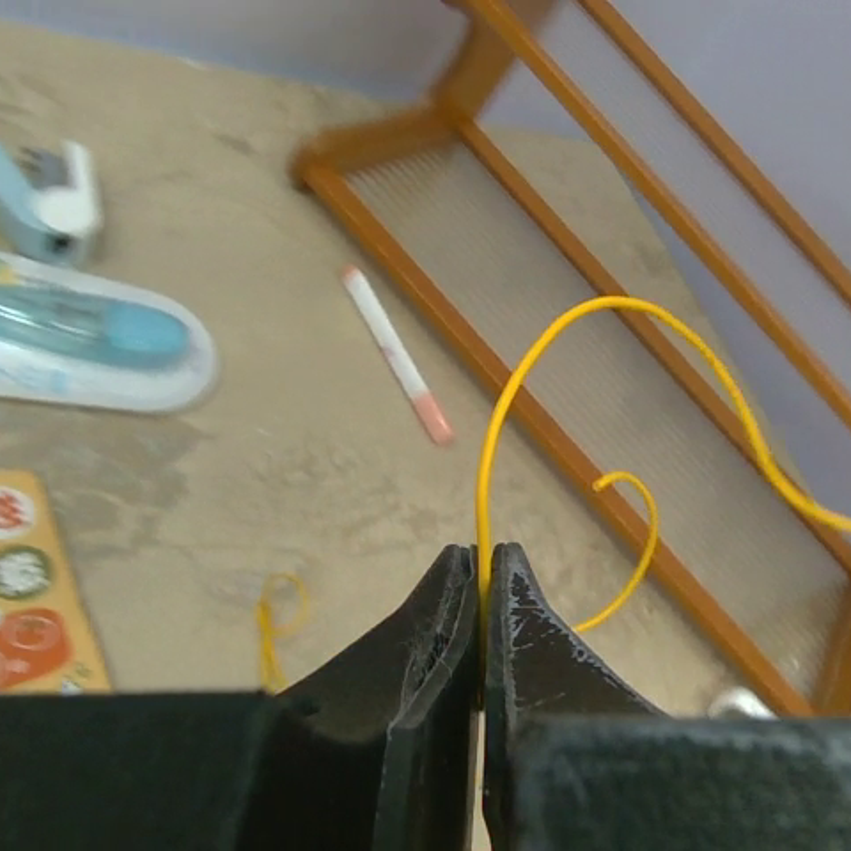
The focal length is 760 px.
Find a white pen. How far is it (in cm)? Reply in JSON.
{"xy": [357, 284], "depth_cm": 45.4}
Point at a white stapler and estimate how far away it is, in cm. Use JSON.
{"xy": [38, 195], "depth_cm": 34.2}
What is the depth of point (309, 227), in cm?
46.7
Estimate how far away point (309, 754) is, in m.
0.04
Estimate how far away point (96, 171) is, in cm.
39.8
